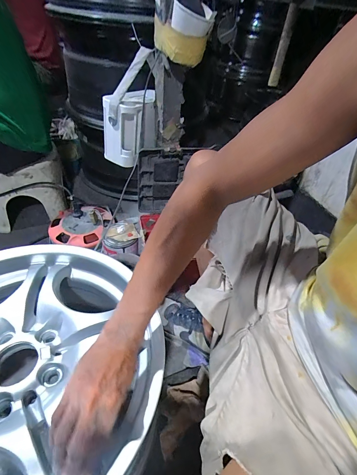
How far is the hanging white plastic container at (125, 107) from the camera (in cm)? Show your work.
Edge pixels: (143, 46), (123, 167)
Real size ≈ 31.2 cm
Size in the image = sqrt((143 - 123)^2 + (167 - 46)^2) = 123 px
Focal length ≈ 260 px
Depth = focal length * real size / size in the image = 260 * 31.2 / 123 = 66.0 cm
